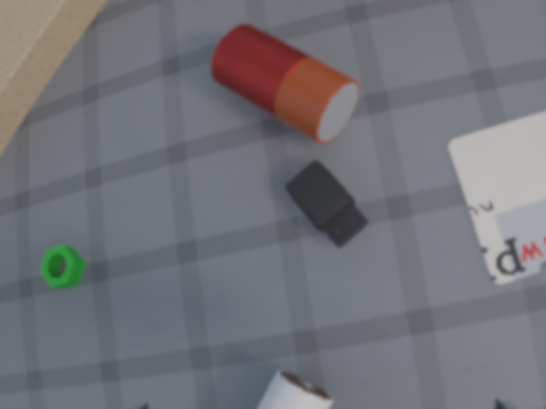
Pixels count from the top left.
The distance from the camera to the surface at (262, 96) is 0.205 metres.
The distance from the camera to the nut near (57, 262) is 0.238 metres.
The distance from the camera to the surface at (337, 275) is 0.204 metres.
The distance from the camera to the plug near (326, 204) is 0.201 metres.
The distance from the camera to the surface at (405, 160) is 0.206 metres.
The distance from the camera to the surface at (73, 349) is 0.229 metres.
